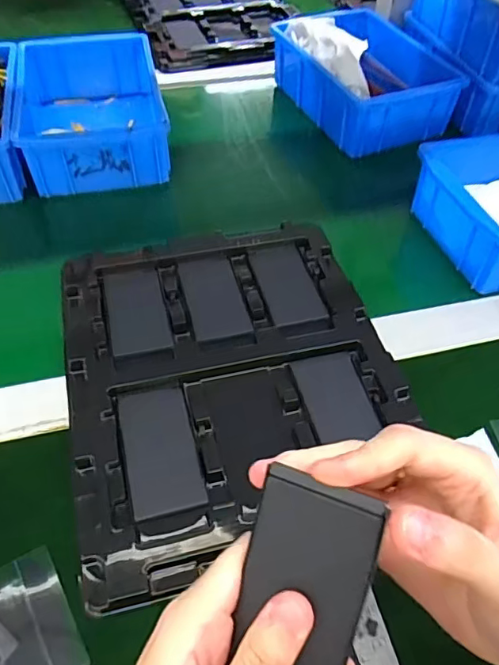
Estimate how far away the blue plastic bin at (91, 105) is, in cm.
54.5
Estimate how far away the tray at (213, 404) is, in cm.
37.6
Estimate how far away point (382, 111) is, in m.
0.568
